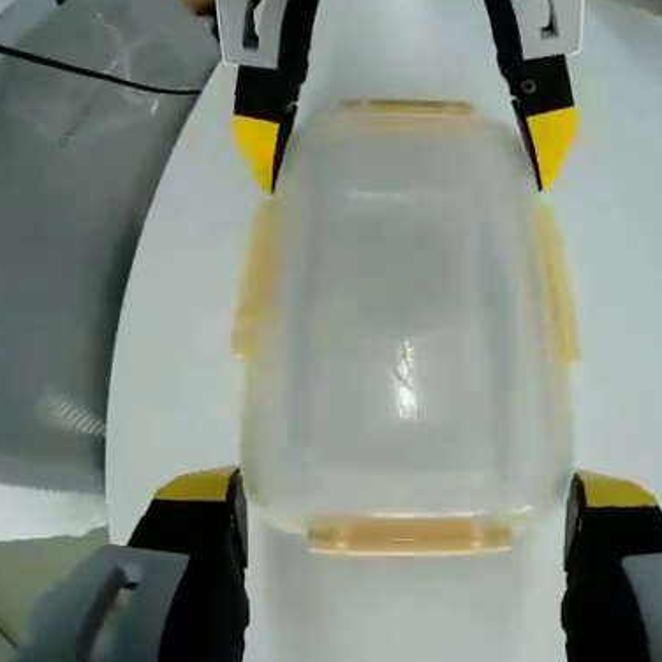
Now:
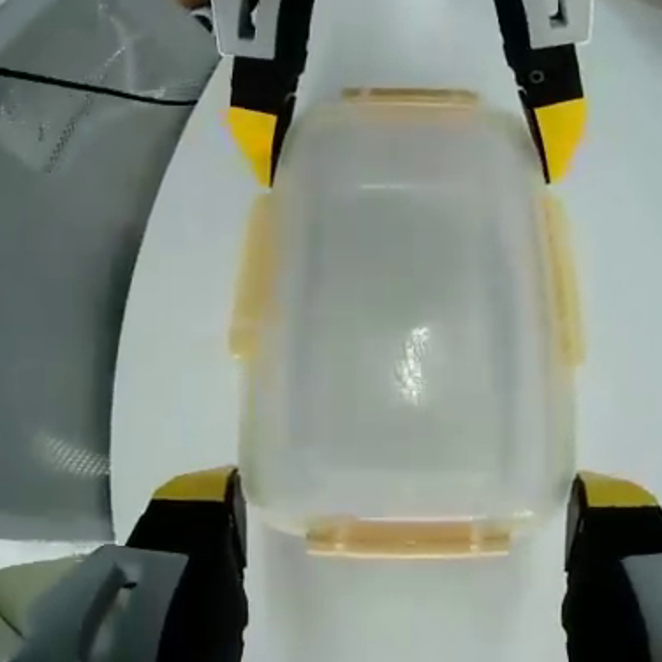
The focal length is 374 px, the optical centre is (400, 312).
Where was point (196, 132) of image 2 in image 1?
[197, 130]
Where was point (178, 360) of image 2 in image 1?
[178, 328]
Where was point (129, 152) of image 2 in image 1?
[139, 142]
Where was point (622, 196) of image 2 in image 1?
[604, 182]
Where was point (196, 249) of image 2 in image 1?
[201, 227]
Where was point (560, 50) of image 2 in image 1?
on the gripper
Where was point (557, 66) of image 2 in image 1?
on the gripper
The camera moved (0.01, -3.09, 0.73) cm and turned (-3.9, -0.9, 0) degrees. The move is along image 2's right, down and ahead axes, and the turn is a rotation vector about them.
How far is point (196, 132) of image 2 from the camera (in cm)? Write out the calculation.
Same point in image 1: (197, 130)
Lens distortion: too large to triangulate
Depth ≈ 24.1 cm
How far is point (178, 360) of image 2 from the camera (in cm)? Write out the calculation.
Same point in image 1: (178, 328)
Lens distortion: too large to triangulate
Depth ≈ 18.7 cm
